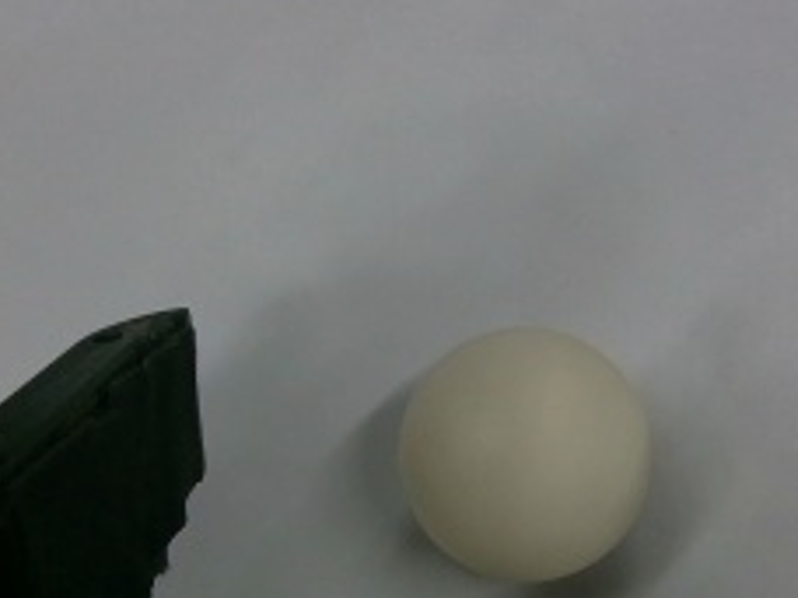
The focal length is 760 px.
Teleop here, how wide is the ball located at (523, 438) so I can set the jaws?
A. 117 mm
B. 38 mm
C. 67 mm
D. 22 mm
B. 38 mm
